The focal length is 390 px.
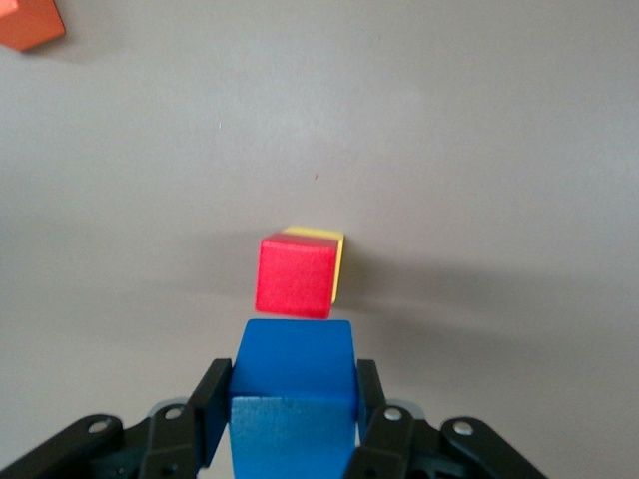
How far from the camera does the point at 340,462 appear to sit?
13.5 cm

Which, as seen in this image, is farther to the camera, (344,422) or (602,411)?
(602,411)

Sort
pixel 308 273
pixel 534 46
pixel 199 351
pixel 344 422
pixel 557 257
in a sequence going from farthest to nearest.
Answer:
pixel 199 351
pixel 557 257
pixel 534 46
pixel 308 273
pixel 344 422

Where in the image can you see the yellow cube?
[339, 263]

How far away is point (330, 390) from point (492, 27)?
312 millimetres

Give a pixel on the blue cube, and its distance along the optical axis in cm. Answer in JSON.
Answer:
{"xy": [295, 394], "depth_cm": 13.0}

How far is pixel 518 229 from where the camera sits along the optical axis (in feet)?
1.072

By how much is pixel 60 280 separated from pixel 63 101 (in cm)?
16.7

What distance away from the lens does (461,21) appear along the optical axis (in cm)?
30.7

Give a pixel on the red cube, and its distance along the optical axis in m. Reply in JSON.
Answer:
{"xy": [295, 276], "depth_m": 0.246}

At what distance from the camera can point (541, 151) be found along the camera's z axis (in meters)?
0.316

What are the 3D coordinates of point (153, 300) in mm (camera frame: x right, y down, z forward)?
(-159, 56, 363)

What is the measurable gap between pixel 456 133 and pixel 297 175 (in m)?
0.138

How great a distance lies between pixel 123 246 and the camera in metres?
0.358

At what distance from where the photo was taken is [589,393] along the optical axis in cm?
34.2

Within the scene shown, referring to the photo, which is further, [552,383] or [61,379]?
[61,379]

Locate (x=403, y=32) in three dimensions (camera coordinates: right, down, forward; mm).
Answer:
(66, -170, 312)

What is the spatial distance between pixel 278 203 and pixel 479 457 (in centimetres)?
27.1

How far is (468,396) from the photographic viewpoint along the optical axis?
0.352 metres

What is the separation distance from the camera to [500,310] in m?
0.338
